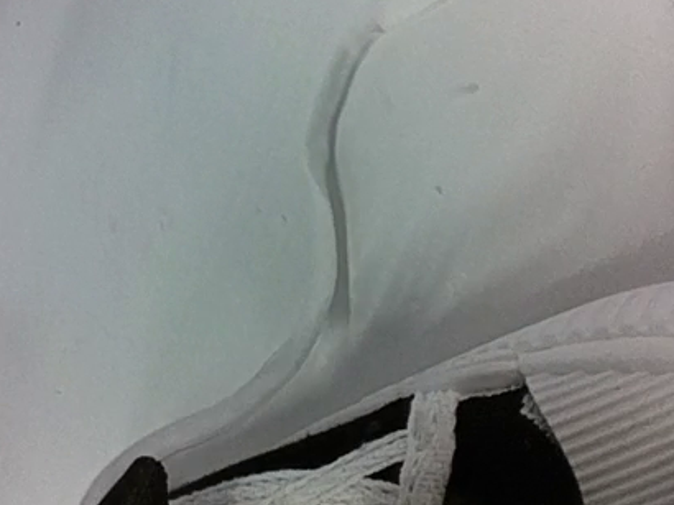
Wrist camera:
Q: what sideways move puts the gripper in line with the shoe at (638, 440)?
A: Best guess: 6.4cm right.
